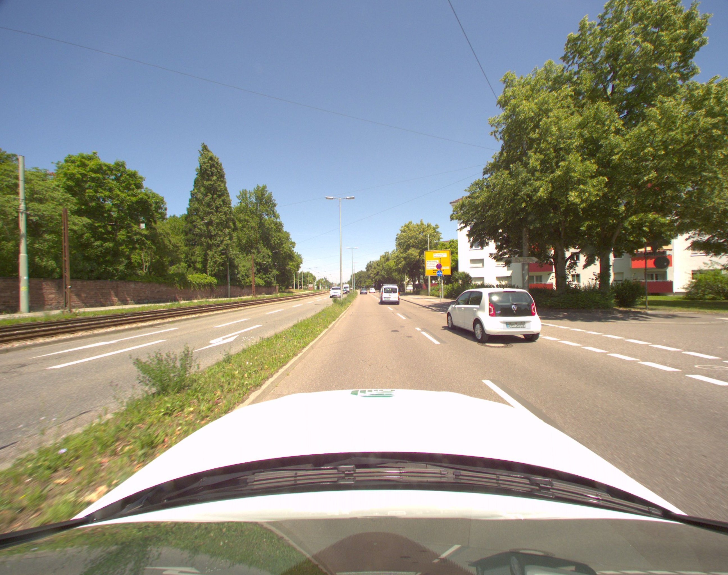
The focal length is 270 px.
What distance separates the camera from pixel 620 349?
20.7 feet

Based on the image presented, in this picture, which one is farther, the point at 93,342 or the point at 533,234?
the point at 533,234

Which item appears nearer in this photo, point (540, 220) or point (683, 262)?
point (540, 220)

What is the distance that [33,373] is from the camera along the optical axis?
16.9 ft

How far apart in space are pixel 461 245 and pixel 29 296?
43.9 m

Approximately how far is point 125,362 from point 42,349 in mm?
4219

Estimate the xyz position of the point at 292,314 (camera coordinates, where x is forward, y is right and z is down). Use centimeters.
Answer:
(1555, -435, 161)

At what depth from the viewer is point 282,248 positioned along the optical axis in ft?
238

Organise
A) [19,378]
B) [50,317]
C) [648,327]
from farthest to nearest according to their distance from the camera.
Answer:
[50,317], [648,327], [19,378]

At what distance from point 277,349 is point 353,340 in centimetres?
248

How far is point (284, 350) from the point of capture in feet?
18.8

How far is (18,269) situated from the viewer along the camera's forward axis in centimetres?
1860

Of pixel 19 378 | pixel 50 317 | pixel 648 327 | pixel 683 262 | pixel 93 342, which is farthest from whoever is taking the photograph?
pixel 683 262

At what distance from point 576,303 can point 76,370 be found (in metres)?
19.3

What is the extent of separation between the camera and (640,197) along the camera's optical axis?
419 inches

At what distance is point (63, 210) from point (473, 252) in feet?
141

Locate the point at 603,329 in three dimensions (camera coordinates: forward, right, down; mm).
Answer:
(9138, 7878, 1452)

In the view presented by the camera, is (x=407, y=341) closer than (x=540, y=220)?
Yes

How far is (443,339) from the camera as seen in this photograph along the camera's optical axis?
25.5 feet

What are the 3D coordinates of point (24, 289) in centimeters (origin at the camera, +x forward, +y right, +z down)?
(1808, -2284, 22)

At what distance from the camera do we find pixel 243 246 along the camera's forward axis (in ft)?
215

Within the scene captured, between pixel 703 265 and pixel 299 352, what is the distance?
42.1 metres

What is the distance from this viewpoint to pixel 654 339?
748 cm
